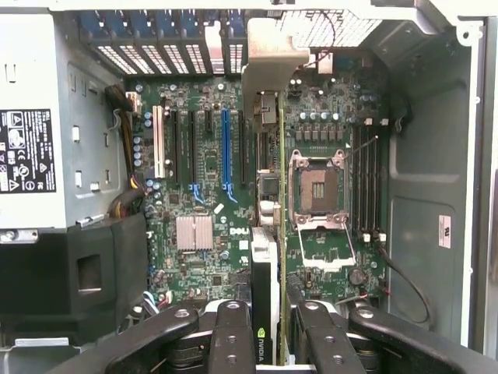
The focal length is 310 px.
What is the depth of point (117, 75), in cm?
35.1
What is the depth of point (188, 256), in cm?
39.0
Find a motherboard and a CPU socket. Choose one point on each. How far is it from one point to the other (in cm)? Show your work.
Motherboard: at (208, 169), depth ≈ 38.4 cm
CPU socket: at (315, 177), depth ≈ 38.7 cm
Gap in the image plane ≈ 13.5 cm
Depth gap = 38.7 − 38.4 = 0.3 cm
Distance = √(gap in the image plane² + depth gap²) = √(13.5² + 0.3²) = 13.5 cm
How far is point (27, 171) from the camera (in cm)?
23.5
